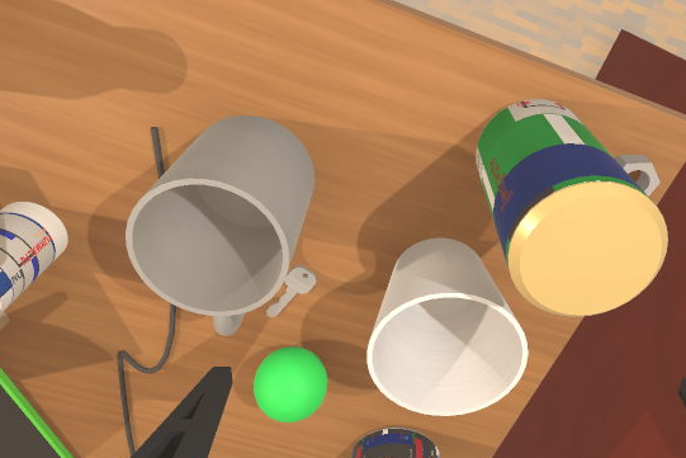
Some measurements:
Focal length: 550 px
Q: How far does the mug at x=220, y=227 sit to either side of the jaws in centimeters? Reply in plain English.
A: Approximately 12.6 centimeters to the left.
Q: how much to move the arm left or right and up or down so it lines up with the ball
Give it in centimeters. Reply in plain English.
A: You'd go 8.7 centimeters to the left and 17.5 centimeters down.
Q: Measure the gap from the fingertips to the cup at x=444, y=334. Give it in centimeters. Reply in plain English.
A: Something like 25.2 centimeters.
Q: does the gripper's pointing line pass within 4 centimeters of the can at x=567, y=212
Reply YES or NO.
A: NO
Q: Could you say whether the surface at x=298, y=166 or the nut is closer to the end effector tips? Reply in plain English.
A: closer: the surface at x=298, y=166
